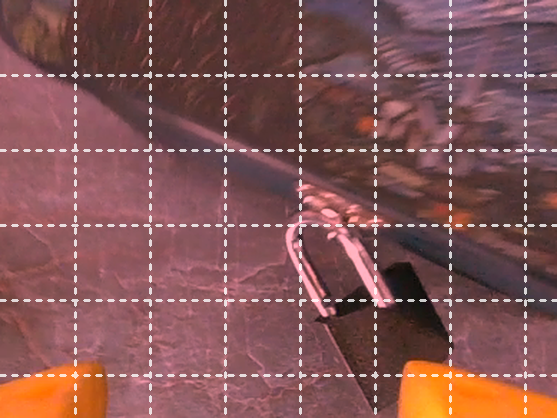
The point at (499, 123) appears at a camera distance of 102 mm.
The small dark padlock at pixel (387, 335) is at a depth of 153 mm.
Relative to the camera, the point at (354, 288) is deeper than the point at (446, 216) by 72 mm.
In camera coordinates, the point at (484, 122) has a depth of 103 mm.
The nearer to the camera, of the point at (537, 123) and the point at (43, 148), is the point at (537, 123).
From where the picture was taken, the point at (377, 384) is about 153 mm away.
